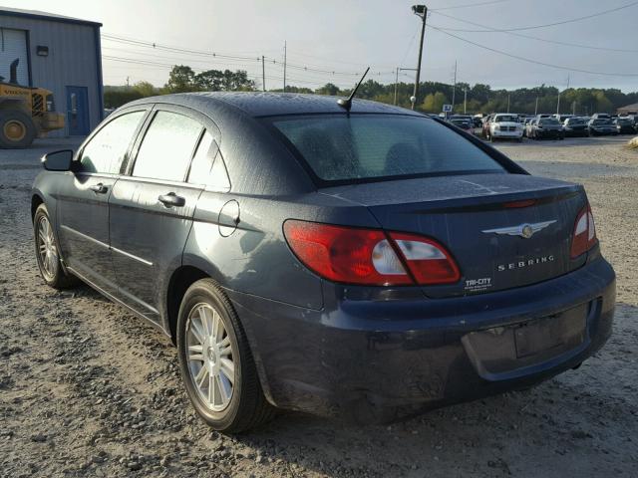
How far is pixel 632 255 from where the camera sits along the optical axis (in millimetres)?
6391

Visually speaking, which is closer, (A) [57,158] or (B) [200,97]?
(B) [200,97]

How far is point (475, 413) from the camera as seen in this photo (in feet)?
10.1

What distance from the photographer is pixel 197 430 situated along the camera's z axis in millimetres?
2945

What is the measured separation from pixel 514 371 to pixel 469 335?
0.31 metres

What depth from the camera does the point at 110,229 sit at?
375 centimetres

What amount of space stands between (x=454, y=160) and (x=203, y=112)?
1.34 metres

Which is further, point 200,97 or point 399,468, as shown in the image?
point 200,97

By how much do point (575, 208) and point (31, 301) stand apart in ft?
13.2

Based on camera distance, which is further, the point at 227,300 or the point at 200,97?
the point at 200,97

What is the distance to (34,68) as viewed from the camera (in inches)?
1270

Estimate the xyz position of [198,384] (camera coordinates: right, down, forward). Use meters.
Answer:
(-0.59, 0.72, 3.04)

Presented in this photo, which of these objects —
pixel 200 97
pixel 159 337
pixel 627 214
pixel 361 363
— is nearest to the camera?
pixel 361 363

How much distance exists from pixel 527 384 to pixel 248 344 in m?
1.17

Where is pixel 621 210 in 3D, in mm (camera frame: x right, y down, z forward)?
(4745, -446, 9664)

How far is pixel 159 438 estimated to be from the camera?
9.36 ft

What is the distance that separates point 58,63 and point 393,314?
3559 centimetres

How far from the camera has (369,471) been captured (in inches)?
102

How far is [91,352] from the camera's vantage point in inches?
152

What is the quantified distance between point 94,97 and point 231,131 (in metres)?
34.9

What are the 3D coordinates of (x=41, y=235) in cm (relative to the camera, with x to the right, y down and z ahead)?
(-237, -3, 525)

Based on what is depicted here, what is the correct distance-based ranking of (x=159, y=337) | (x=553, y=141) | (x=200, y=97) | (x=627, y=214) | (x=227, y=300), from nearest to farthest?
(x=227, y=300)
(x=200, y=97)
(x=159, y=337)
(x=627, y=214)
(x=553, y=141)

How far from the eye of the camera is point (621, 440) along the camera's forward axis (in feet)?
9.32
